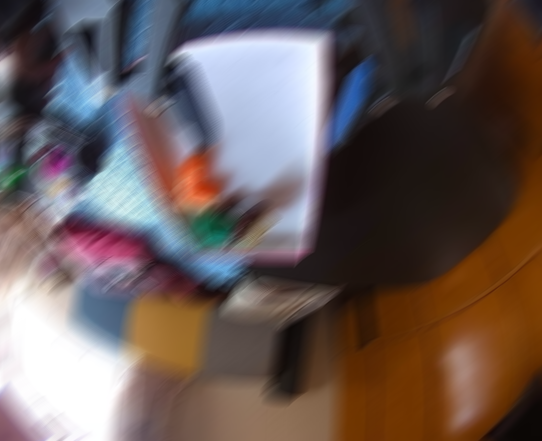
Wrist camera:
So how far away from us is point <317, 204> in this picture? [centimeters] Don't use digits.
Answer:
Twenty-nine centimetres.
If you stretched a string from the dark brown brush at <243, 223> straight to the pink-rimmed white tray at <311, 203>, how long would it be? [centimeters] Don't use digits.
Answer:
Eight centimetres.
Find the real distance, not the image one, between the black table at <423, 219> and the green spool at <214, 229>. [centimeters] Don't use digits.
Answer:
Thirty-seven centimetres.
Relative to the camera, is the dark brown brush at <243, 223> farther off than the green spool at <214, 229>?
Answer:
No.
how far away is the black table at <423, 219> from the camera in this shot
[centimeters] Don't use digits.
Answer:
Thirty-two centimetres.
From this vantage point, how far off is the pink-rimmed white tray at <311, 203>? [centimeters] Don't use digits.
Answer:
Twenty-five centimetres.
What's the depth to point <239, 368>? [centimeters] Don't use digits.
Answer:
Seventy-seven centimetres.
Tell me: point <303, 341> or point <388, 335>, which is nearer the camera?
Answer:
Point <388, 335>.
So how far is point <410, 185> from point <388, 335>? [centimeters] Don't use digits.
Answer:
Ninety-three centimetres.
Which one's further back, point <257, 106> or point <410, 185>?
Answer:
Point <410, 185>.
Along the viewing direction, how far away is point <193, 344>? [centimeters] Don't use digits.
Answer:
Seventy-six centimetres.
